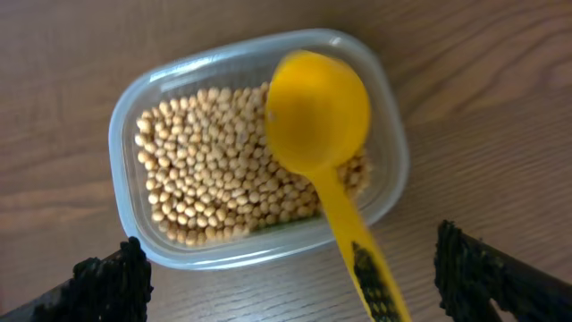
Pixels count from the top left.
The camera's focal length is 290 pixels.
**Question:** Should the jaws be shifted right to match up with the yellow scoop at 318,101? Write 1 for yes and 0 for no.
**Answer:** 1

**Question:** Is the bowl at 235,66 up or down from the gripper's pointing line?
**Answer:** up

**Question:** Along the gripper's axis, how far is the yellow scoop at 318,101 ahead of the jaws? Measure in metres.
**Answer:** 0.090 metres

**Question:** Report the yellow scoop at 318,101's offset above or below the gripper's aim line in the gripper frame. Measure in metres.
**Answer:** 0.033 metres up

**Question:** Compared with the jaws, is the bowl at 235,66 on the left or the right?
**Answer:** left

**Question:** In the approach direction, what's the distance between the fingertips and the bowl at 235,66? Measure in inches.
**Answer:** 4.3 inches

